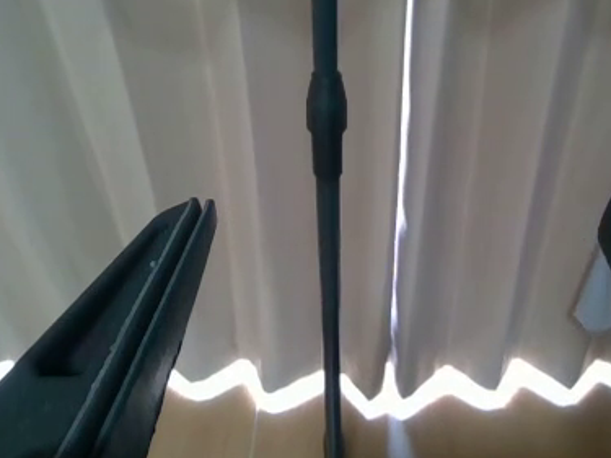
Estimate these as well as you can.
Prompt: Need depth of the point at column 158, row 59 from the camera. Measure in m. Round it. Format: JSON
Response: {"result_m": 0.75}

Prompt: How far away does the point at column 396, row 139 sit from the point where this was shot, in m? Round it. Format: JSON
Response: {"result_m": 0.78}

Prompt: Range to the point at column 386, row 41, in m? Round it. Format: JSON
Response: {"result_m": 0.69}

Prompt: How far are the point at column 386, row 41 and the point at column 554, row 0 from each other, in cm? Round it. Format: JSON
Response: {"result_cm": 22}

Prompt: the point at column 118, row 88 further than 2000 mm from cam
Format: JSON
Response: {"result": false}

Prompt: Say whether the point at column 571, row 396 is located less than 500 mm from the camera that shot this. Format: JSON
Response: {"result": false}

